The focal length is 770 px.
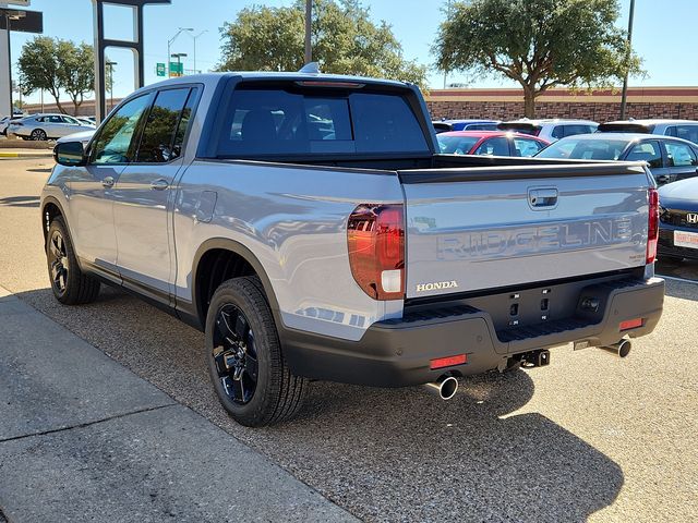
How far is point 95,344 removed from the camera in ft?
18.6

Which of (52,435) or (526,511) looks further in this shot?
(52,435)

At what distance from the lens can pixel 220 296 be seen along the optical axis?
422cm

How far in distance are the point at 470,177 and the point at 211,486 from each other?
183cm

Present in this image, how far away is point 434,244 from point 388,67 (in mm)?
42382

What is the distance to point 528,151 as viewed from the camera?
14.0 m

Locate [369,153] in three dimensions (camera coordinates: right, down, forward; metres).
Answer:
(0.14, -0.74, 5.31)

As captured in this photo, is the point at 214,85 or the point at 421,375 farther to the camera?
the point at 214,85

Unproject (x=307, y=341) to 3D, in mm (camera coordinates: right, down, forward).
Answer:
(-198, 378, 3652)

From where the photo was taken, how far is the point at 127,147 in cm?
558

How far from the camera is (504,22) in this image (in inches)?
1310

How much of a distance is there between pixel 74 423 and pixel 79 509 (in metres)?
0.98

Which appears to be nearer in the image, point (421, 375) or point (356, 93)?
point (421, 375)

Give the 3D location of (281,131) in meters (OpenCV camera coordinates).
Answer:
(-0.43, -0.84, 4.98)

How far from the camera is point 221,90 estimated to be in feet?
15.5

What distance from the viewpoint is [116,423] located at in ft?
13.8

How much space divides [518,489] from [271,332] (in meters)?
1.40

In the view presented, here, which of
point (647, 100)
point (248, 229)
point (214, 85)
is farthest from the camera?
point (647, 100)

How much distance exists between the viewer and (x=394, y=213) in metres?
3.30

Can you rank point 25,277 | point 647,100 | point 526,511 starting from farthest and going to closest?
point 647,100
point 25,277
point 526,511

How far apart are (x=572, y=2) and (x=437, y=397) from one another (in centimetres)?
3131

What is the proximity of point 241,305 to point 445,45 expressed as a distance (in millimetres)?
32820

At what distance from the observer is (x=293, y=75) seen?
16.4 ft
